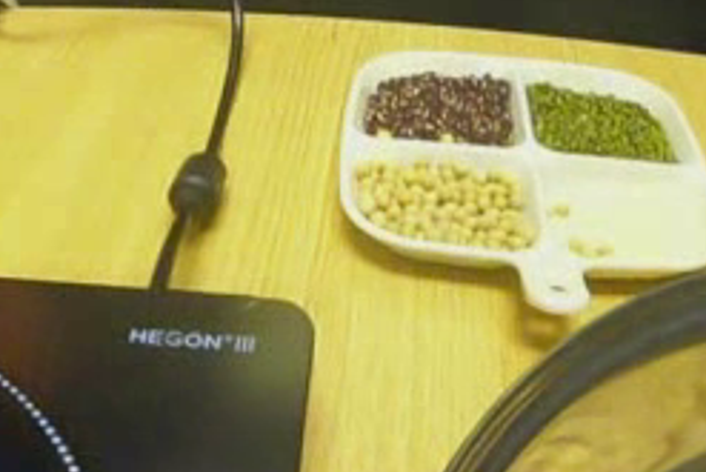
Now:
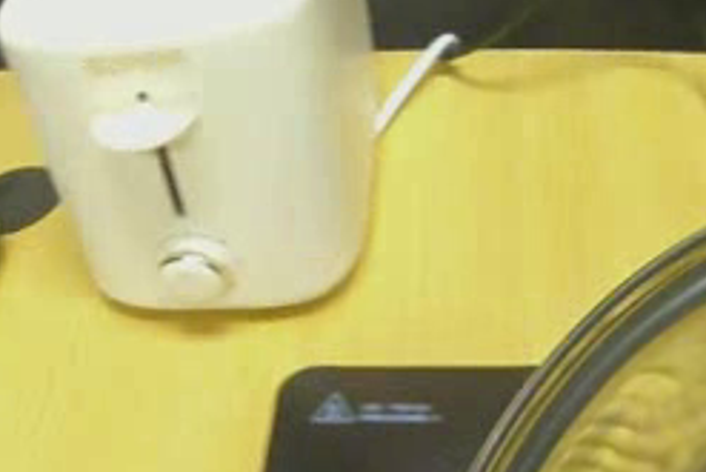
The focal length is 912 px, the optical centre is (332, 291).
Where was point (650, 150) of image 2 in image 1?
[137, 97]
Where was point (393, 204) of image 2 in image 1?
out of view
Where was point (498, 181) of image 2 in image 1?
out of view
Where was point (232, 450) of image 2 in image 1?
out of view
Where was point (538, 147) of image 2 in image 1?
[16, 93]
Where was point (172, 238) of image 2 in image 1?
out of view
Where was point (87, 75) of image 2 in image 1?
out of view
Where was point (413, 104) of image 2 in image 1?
out of view
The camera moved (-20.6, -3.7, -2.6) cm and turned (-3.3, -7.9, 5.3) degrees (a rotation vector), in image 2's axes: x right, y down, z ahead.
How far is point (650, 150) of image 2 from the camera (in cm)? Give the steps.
In image 1: (137, 97)
Lens distortion: too large to triangulate
Depth ≈ 43.3 cm
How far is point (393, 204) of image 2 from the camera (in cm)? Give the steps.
In image 1: out of view, so can't triangulate
Depth ≈ 42.0 cm
